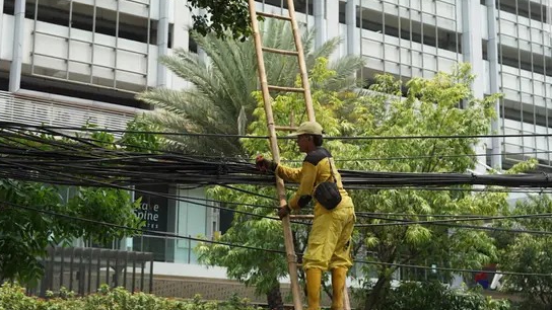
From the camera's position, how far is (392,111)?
2266 cm

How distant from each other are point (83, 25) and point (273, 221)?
57.8 ft

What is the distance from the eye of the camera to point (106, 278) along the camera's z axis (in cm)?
2415

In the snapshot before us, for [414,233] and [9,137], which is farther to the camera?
[414,233]

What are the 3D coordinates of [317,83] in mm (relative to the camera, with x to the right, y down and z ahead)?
(983, -1711, 23010)

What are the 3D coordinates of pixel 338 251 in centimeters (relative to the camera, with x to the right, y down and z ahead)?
(56, 86, 857)

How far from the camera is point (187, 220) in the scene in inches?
1301

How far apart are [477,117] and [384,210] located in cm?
385

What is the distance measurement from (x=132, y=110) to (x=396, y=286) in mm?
13406

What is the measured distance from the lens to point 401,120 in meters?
21.8

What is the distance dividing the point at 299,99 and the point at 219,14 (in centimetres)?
773

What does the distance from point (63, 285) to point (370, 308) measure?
744cm

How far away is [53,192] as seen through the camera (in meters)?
11.6

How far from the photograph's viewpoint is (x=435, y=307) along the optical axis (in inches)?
802

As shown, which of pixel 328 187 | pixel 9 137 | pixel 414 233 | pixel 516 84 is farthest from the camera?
pixel 516 84

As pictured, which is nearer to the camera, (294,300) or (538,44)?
(294,300)

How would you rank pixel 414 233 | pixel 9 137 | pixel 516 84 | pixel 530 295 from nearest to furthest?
pixel 9 137 < pixel 414 233 < pixel 530 295 < pixel 516 84

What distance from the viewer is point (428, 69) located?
40563 mm

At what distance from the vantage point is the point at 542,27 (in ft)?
148

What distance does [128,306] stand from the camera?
66.0ft

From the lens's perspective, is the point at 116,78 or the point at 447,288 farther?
the point at 116,78

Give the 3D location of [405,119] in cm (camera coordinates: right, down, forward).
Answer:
(291, -81, 2164)

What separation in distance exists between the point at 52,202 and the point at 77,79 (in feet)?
70.4
